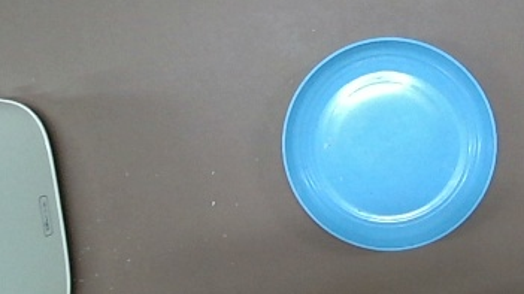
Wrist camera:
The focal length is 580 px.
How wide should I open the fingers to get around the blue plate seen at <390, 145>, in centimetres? 19.9
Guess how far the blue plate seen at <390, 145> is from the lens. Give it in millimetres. 553
